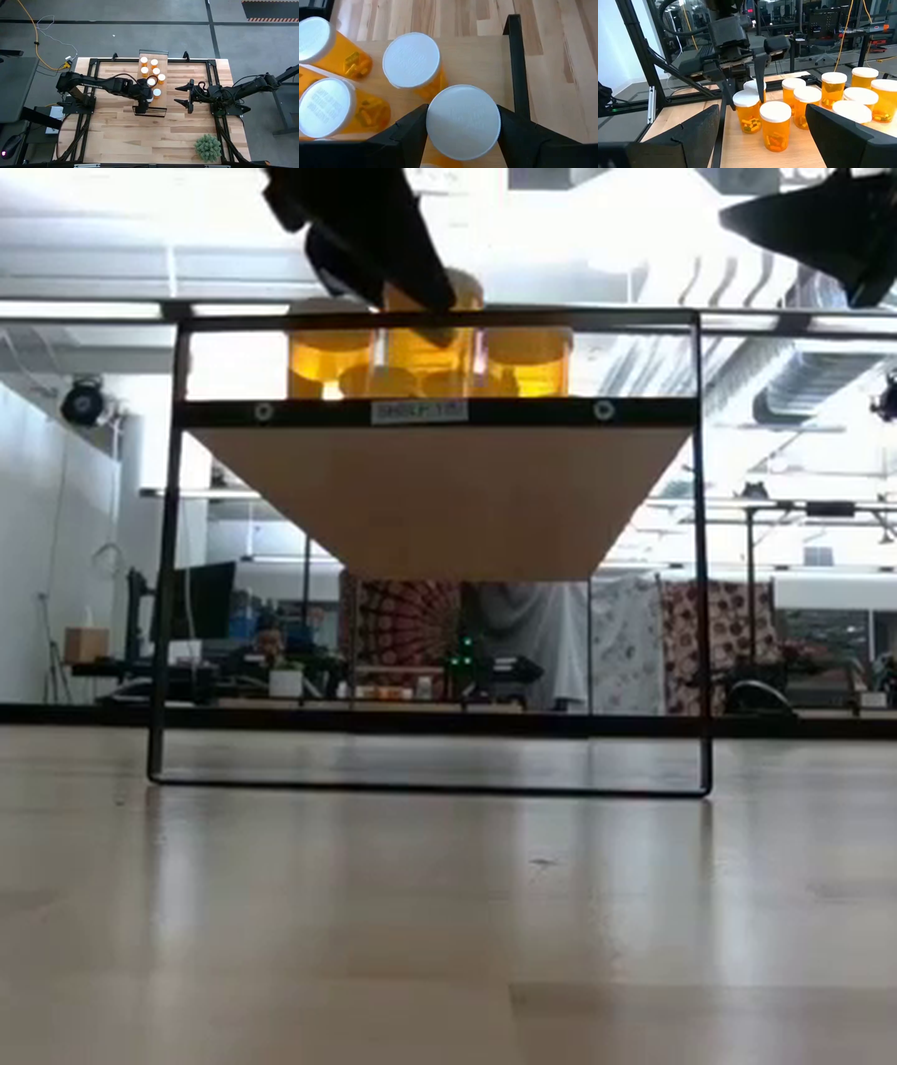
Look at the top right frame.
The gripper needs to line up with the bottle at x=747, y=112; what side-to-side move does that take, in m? left by 0.016
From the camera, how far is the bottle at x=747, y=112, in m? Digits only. 0.256
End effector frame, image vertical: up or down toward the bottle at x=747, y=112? down
